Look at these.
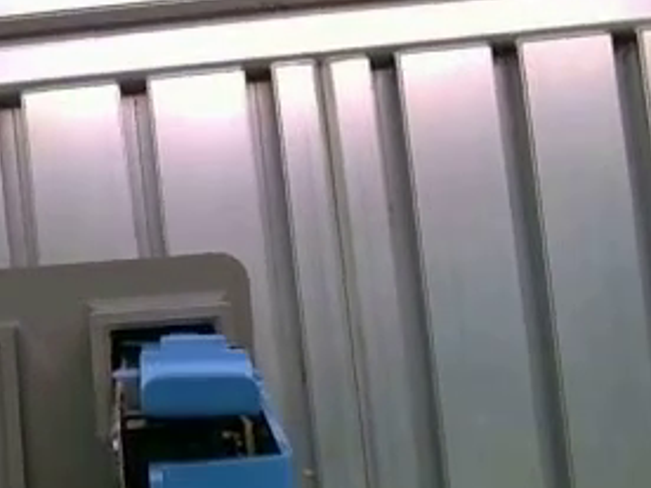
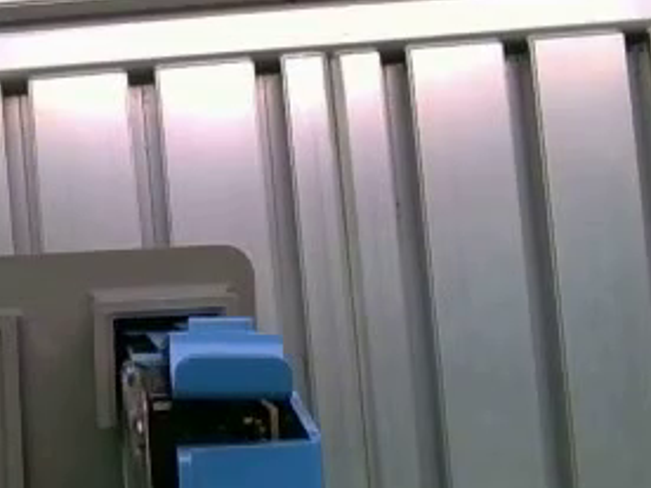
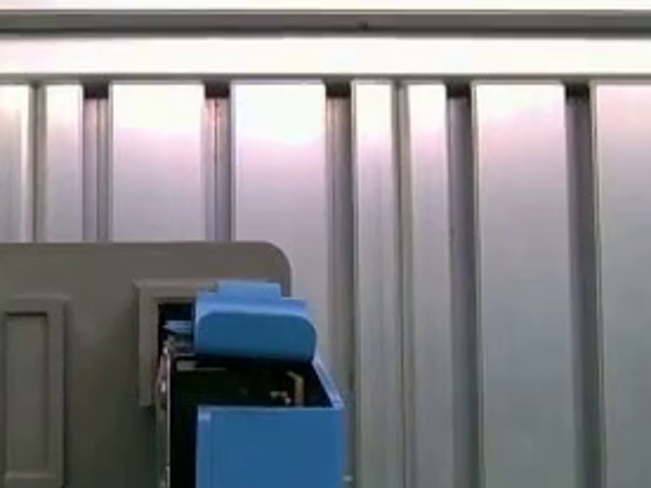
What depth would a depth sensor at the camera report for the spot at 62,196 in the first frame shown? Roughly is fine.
about 283 mm
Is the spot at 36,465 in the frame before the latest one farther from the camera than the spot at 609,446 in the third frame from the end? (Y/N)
N
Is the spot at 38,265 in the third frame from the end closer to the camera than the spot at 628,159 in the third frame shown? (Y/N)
Y
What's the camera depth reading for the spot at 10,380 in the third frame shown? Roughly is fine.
about 272 mm
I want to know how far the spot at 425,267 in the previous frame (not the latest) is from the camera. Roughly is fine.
about 303 mm
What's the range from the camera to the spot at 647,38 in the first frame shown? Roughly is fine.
about 321 mm
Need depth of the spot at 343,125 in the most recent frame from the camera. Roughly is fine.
about 314 mm
